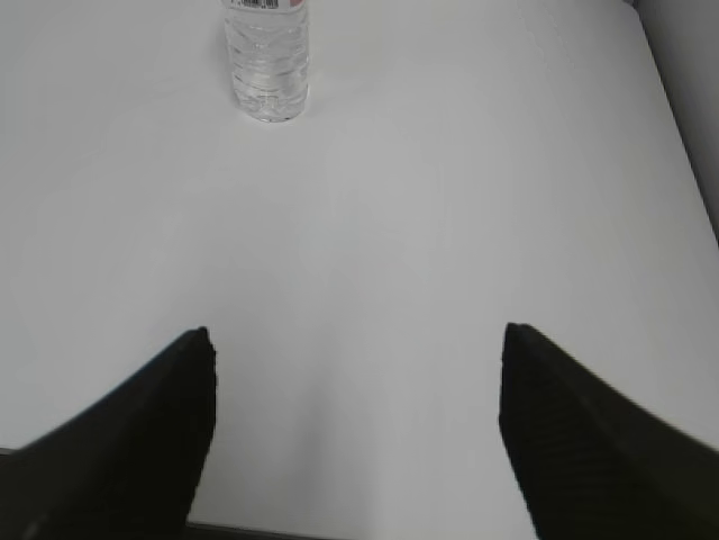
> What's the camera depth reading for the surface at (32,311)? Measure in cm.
34.4 cm
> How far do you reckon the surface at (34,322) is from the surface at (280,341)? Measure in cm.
14.9 cm
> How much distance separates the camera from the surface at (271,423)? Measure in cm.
32.3 cm
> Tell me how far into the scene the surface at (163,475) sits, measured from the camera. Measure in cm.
9.2 cm
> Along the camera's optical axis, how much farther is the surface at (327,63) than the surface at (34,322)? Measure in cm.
17.3 cm
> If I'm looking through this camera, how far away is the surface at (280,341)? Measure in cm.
35.2 cm
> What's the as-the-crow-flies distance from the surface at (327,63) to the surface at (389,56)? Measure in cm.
6.2 cm
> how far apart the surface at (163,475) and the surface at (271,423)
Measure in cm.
24.1 cm
